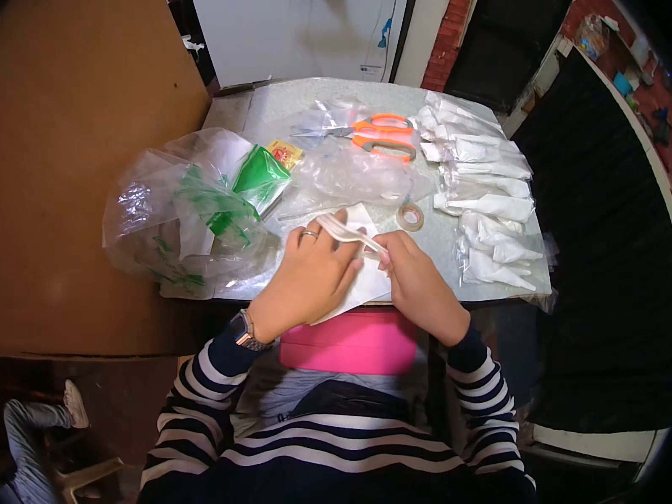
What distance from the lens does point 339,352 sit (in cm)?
41.0

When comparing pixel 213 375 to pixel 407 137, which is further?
pixel 407 137

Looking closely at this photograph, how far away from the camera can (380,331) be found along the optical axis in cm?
42.3

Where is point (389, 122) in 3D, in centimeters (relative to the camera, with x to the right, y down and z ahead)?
(9.6, -22.0, 39.6)

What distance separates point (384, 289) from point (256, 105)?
0.392 m

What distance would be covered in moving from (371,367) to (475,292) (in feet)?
0.719

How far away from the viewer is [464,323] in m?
0.249

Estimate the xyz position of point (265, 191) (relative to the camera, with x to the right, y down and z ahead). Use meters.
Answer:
(-0.092, -0.081, 0.327)

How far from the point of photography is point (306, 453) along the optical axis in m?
0.210

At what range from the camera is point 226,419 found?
367mm

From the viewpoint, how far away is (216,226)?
0.878 feet

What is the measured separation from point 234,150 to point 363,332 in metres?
0.344

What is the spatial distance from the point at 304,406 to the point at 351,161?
1.287 feet

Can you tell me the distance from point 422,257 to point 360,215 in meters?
0.117

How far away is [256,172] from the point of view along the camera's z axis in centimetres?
33.3

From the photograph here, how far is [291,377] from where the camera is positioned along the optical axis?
41.1 cm

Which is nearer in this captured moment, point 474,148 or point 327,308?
point 327,308

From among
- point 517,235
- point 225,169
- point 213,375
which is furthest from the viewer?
point 517,235

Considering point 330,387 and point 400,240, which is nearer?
point 400,240

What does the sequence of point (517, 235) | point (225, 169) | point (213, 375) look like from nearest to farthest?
point (213, 375), point (225, 169), point (517, 235)

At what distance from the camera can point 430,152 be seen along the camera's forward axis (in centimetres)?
37.0

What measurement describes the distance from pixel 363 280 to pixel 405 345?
19.4 cm

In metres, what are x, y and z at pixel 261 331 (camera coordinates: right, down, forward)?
(-0.074, 0.080, 0.243)
